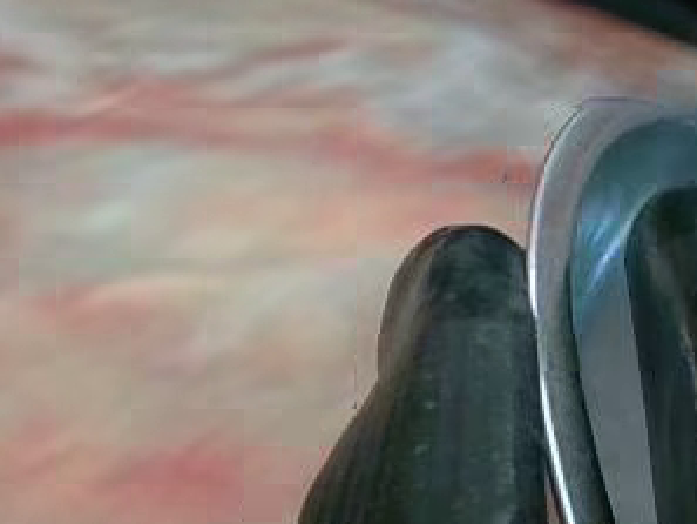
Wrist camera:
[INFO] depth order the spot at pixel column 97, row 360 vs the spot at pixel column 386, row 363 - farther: The spot at pixel column 97, row 360.
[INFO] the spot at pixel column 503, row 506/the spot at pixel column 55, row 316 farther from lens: The spot at pixel column 55, row 316.
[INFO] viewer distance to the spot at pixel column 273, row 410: 31 cm.
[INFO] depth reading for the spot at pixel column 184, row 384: 30 cm.
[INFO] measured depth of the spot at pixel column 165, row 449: 28 cm.
